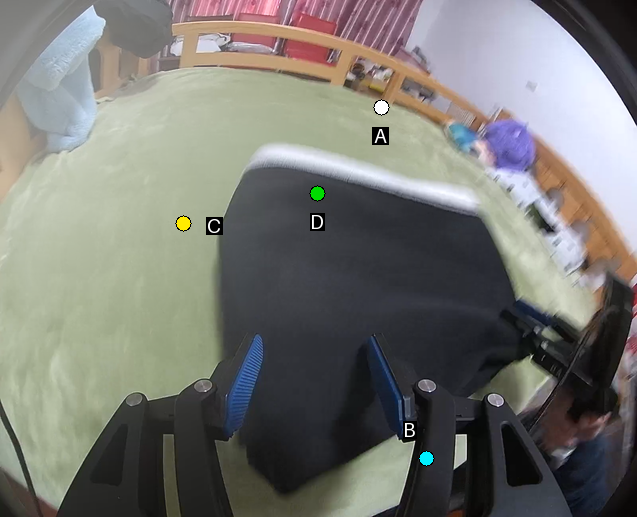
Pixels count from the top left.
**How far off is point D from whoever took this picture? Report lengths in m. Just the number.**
0.208

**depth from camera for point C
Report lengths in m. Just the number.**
0.229

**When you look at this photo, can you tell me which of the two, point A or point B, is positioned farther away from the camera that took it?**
point A

